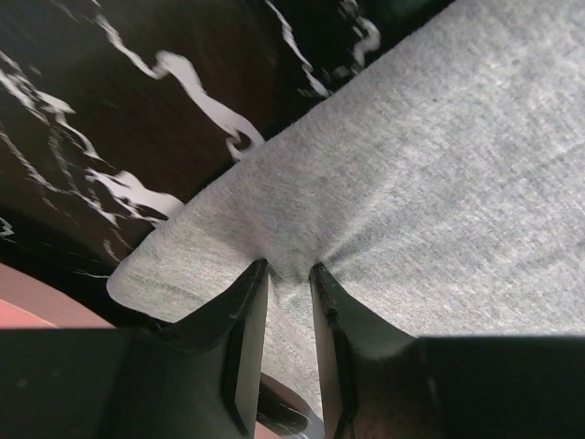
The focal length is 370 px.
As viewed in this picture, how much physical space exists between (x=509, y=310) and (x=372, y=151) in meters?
0.09

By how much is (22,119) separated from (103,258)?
7.7 centimetres

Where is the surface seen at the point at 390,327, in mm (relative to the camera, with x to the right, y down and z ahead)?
(23, 25, 83)

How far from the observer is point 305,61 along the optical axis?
0.09 m

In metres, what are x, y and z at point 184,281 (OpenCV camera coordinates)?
(-0.050, 0.029, 0.170)

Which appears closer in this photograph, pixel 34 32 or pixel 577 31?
pixel 577 31

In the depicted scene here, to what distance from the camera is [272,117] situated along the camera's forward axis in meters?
0.10

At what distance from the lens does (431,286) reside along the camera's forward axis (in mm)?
141

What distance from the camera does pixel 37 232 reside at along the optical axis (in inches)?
6.76

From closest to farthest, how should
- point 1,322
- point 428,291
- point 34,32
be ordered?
point 34,32, point 428,291, point 1,322

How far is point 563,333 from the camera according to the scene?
14.6cm

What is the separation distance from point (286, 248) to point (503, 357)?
0.11m

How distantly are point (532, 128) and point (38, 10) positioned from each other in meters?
0.13

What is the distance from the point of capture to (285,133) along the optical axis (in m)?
0.11

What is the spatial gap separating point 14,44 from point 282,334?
0.519 ft

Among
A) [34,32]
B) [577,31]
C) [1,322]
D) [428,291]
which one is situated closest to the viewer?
[577,31]

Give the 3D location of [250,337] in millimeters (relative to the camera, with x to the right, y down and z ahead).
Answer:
(-11, 31, 95)

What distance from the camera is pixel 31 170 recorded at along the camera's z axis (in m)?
0.14

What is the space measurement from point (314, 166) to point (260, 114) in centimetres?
2.2

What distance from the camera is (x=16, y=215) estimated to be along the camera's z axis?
165 millimetres

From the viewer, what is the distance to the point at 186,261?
15.9 cm

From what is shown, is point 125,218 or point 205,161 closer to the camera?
point 205,161
